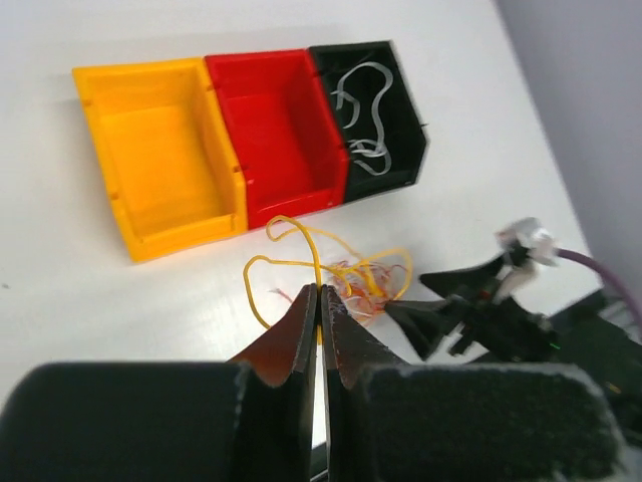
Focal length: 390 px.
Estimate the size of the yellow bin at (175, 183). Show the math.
Actual span ~ 18.3 cm
Opposite edges: (140, 64), (193, 245)
Span in the image = sqrt((193 - 140)**2 + (245 - 64)**2) = 189 px
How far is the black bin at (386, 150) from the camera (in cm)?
47.8
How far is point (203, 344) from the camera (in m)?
0.424
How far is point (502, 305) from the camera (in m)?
0.376
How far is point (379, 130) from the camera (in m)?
0.520
